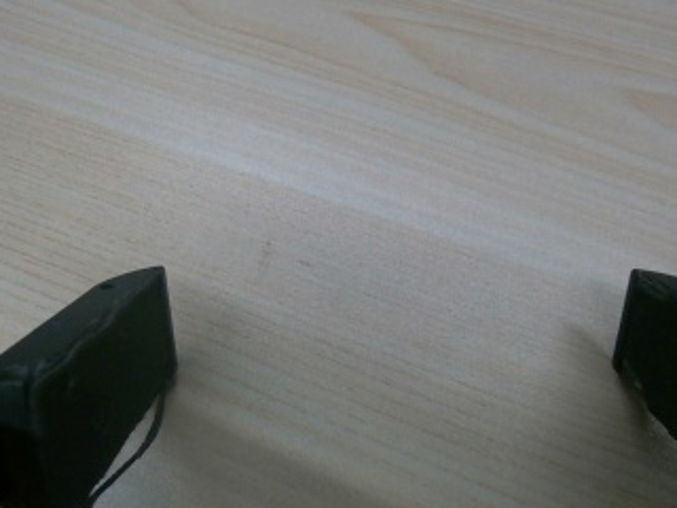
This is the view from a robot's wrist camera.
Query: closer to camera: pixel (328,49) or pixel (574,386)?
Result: Pixel (574,386)
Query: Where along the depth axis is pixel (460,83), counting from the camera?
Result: 5.5 inches
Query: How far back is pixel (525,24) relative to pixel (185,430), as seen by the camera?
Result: 2.0 inches
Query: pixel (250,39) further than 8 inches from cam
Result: Nope
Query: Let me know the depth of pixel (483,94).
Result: 5.4 inches
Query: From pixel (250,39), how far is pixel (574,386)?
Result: 5.4 inches
